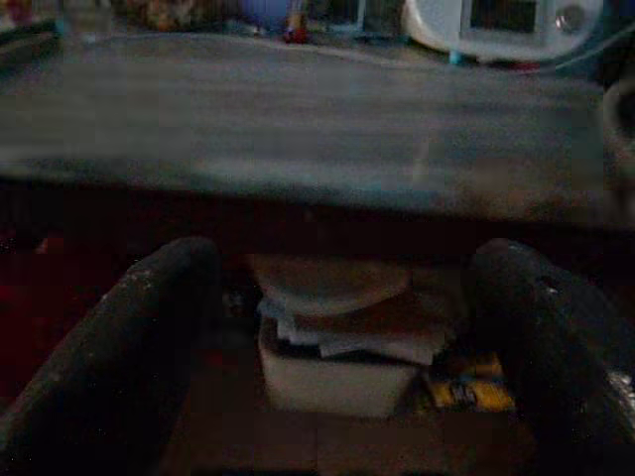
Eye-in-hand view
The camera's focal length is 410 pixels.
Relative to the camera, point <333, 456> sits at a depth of 79.9 cm.
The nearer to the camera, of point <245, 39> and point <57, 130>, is point <57, 130>.
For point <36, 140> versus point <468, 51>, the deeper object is point <468, 51>.
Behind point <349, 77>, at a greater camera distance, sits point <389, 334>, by 25.7 cm.
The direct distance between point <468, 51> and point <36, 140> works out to 51.7 cm.
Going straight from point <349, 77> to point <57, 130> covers 29.5 cm.
